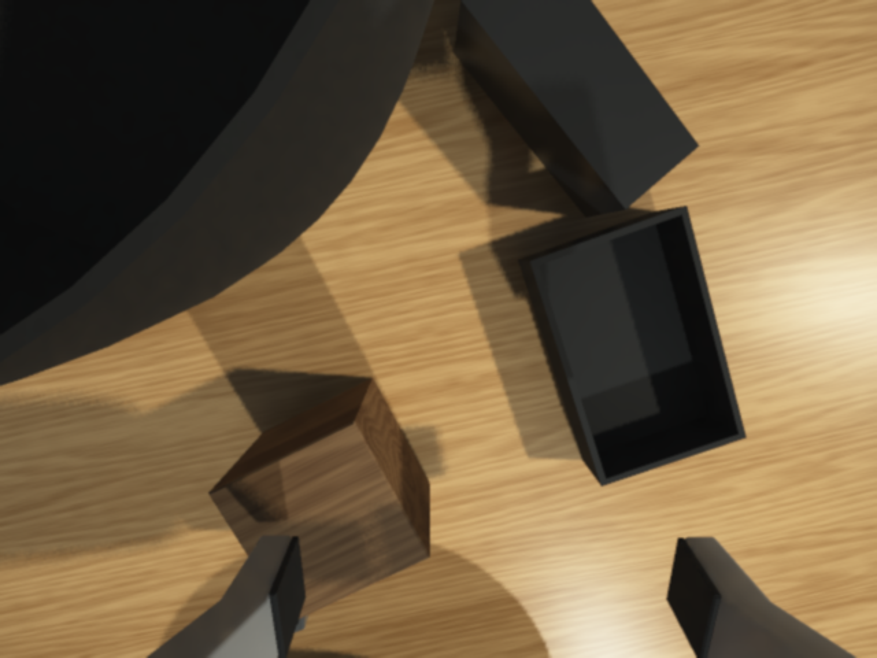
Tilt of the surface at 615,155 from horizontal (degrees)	0
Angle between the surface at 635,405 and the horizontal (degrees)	0
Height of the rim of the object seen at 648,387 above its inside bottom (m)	0.018
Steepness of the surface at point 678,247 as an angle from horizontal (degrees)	90
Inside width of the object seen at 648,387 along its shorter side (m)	0.044
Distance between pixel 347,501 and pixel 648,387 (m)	0.109
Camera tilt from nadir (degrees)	9
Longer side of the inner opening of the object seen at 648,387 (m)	0.072
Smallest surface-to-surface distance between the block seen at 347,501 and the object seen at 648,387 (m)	0.055
